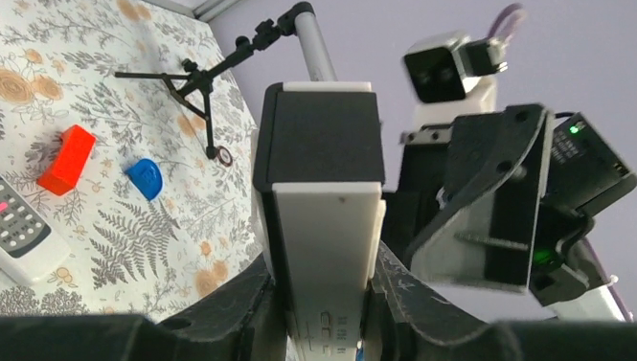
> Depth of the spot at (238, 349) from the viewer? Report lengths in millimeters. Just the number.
53
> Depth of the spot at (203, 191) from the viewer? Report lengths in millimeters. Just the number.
646
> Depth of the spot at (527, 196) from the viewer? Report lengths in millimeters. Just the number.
215
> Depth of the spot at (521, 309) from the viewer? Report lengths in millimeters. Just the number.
814
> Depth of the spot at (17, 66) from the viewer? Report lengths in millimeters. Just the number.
454
